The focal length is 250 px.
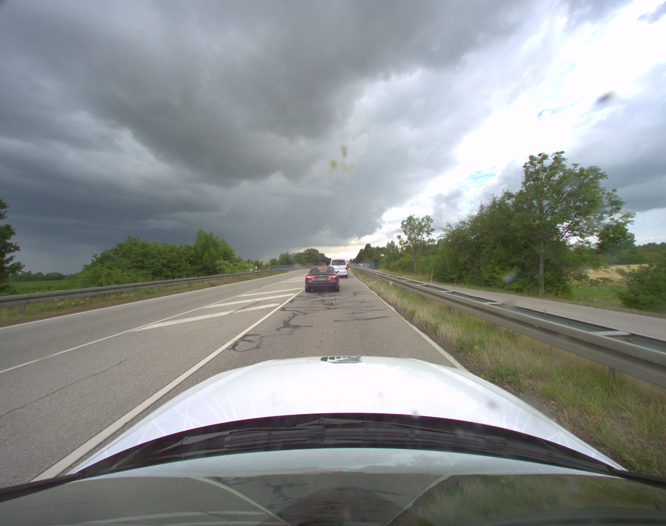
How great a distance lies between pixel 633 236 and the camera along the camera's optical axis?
51036 mm

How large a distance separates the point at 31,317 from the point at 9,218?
605 inches

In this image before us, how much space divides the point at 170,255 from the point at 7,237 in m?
8.63

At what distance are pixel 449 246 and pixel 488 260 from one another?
2486 mm

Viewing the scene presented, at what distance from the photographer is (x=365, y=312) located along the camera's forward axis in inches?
301

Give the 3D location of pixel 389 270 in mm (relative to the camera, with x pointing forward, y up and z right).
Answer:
(36947, -1283, 7634)

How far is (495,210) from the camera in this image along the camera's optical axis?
12790 mm

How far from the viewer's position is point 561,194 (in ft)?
32.2

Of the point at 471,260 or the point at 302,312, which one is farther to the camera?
the point at 471,260

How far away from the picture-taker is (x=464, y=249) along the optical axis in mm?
15167

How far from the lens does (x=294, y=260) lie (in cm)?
7286

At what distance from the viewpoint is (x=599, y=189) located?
9.95 m

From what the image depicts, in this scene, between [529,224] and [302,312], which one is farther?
[529,224]

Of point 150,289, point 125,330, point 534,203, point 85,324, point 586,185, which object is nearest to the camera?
point 125,330

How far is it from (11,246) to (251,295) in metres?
15.7

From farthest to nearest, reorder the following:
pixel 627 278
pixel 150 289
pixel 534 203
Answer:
pixel 150 289, pixel 534 203, pixel 627 278

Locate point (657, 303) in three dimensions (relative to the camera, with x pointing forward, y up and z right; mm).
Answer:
(6950, -1151, 8935)

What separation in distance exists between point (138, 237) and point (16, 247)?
8.97 m

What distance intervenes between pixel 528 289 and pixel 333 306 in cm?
984

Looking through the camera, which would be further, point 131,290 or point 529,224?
point 131,290

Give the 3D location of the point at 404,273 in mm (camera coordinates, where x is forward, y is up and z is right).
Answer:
(29631, -1363, 7877)

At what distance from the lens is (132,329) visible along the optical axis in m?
6.05

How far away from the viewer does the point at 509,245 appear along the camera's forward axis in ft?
42.0
